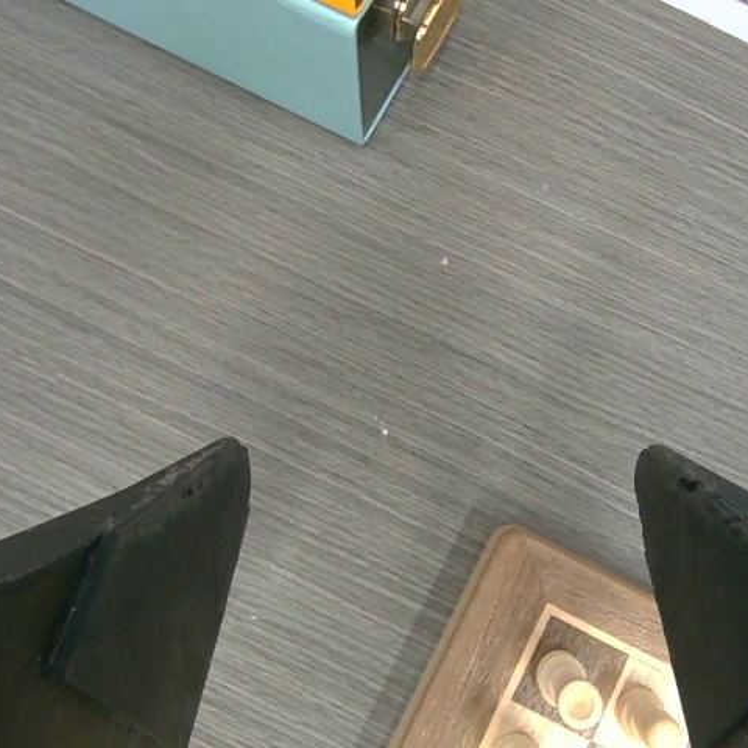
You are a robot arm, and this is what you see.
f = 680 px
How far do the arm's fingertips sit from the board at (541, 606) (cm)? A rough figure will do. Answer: The board at (541, 606) is 10 centimeters away.
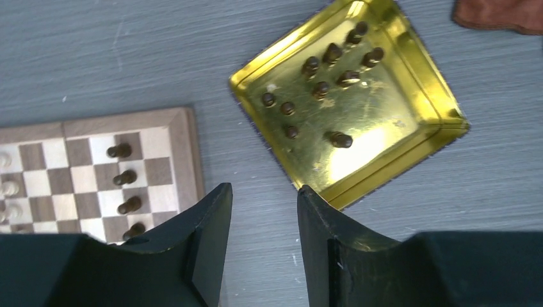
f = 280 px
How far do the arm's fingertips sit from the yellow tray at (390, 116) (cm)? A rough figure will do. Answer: The yellow tray at (390, 116) is 22 centimeters away.
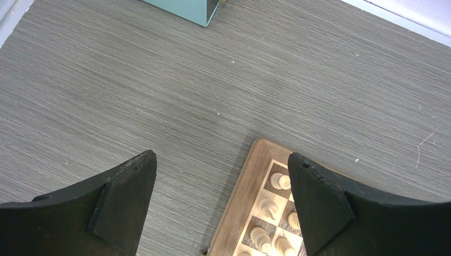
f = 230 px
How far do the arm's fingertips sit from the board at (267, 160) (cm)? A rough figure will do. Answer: The board at (267, 160) is 12 centimeters away.
